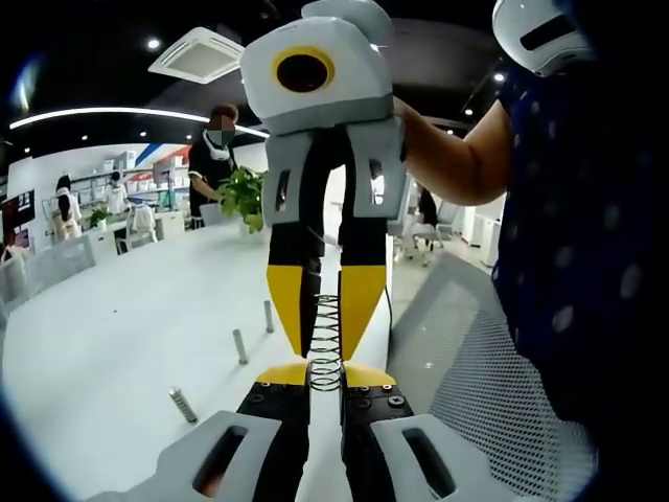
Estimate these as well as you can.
* **line length the spot at <146, 213> to the spot at <191, 411> (cm):** 284.5
* **distance camera to the spot at <191, 411> (cm):** 16.5
* **the spot at <183, 252> depth (cm):** 79.0
* **the spot at <477, 244> depth (cm):** 379.0
* **the spot at <197, 260> camera depth (cm):** 69.1
* **d_depth(the spot at <172, 158>, the spot at <275, 197>) (cm):** 356.6
* **dist the spot at <172, 158> to the spot at <183, 252> (cm):** 469.4
* **camera range to the spot at <146, 213> (cm):** 196.3
